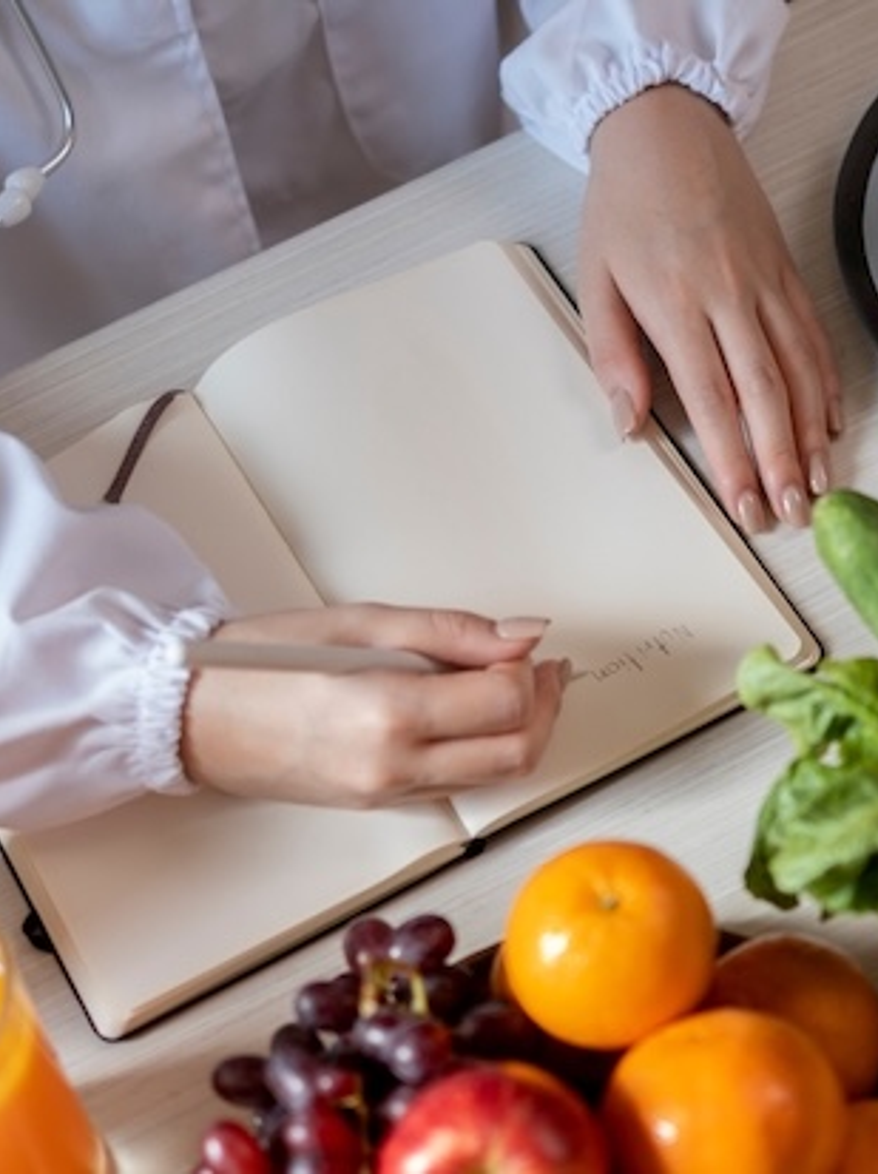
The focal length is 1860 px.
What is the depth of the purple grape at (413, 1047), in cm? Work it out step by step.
Edges: (381, 1056), (454, 1056)
Actual size ≈ 2.4 cm
Size in pixels = 454 - 381 = 73 px
Depth = focal length × actual size / size in pixels = 1860 × 2.4 / 73 = 61.2 cm
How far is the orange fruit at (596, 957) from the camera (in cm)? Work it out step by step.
Edges: (499, 948), (717, 948)
Actual size ≈ 7.2 cm
Size in pixels = 717 - 499 = 218 px
Depth = focal length × actual size / size in pixels = 1860 × 7.2 / 218 = 61.4 cm
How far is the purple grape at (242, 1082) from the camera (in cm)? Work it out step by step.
Edges: (210, 1083), (267, 1083)
Actual size ≈ 2.0 cm
Size in pixels = 267 - 210 = 57 px
Depth = focal length × actual size / size in pixels = 1860 × 2.0 / 57 = 65.3 cm
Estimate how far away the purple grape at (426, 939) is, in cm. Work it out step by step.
Edges: (390, 942), (456, 942)
Actual size ≈ 2.3 cm
Size in pixels = 456 - 390 = 66 px
Depth = focal length × actual size / size in pixels = 1860 × 2.3 / 66 = 64.8 cm
